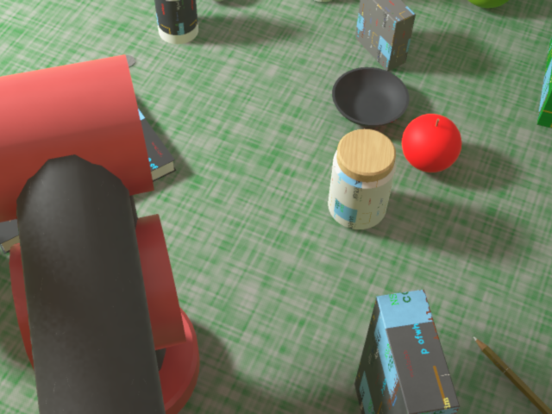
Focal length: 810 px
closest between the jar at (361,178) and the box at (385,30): the jar
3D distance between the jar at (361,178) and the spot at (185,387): 10.2 inches
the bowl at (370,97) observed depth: 38.2 inches
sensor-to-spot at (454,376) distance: 30.6 inches
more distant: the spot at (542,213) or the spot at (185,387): the spot at (542,213)
